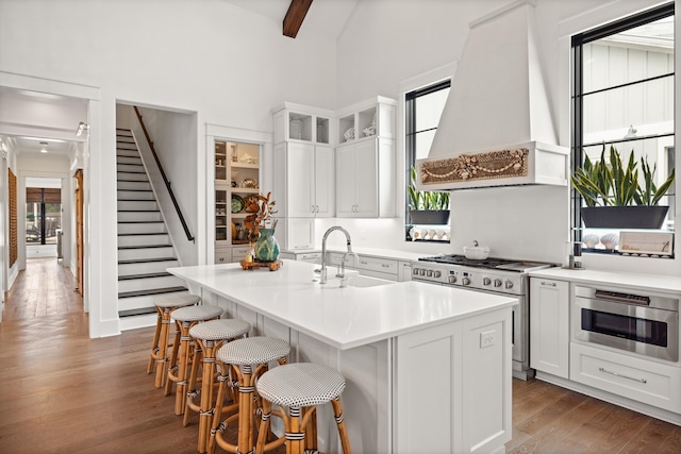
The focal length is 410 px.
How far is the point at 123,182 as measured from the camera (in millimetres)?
7352

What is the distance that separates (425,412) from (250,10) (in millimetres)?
5648

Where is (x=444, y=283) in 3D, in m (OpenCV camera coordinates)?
(0.99, 0.54, 3.92)

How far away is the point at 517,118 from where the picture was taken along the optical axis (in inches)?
138

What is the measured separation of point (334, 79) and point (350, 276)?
4.46 meters

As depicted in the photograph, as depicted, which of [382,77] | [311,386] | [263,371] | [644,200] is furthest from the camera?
[382,77]

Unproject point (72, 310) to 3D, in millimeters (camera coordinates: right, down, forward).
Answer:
(-3749, 1178, 5738)

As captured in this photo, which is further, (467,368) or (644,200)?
(644,200)

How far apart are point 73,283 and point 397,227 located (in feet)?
21.7

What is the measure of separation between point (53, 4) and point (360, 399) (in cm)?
503

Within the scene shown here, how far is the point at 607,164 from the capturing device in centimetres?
346

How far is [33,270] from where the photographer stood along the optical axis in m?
10.0

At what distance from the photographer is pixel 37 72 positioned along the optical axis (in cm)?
422

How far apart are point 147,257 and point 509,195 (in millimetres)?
4990

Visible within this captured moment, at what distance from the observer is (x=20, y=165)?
31.4 feet

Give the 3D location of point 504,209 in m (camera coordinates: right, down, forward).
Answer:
(1.66, -0.17, 4.12)

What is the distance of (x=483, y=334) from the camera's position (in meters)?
2.09

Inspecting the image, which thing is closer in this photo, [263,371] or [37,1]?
[263,371]

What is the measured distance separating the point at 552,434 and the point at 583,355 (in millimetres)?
782

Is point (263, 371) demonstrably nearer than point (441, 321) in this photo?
No

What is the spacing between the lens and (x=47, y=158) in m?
10.0

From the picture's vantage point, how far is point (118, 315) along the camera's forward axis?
190 inches

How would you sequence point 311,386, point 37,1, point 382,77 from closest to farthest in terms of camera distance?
point 311,386, point 37,1, point 382,77
